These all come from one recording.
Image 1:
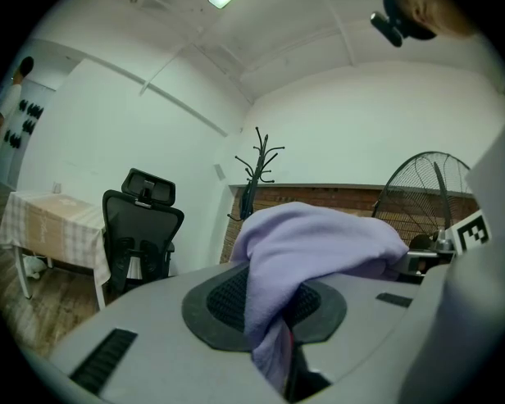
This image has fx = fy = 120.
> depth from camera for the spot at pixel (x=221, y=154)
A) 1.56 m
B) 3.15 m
A)
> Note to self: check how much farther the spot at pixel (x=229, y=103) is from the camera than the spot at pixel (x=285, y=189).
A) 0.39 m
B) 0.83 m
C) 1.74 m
A)
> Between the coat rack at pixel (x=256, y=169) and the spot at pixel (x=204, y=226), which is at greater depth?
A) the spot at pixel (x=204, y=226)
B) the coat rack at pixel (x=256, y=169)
A)
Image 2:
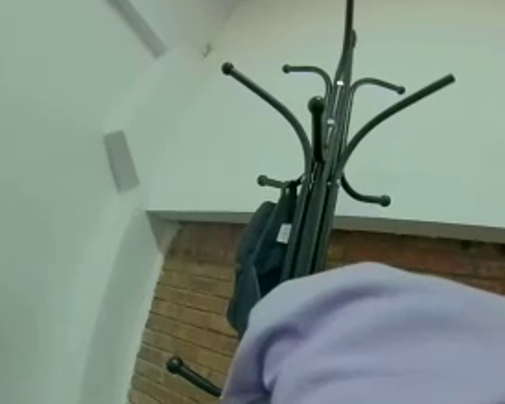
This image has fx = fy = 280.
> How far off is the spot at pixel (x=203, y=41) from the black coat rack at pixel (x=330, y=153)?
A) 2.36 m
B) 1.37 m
B)
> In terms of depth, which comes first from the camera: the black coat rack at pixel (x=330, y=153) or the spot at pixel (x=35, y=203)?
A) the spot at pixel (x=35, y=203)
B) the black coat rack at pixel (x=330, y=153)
B)
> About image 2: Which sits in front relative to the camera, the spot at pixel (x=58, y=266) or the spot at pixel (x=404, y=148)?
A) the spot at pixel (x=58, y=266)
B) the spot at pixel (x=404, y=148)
B)
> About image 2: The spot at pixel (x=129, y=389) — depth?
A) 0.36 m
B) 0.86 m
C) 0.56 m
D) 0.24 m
B)
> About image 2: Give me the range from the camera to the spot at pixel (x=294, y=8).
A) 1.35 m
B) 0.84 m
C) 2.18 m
A)
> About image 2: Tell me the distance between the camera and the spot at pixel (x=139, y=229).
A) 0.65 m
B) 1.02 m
B)
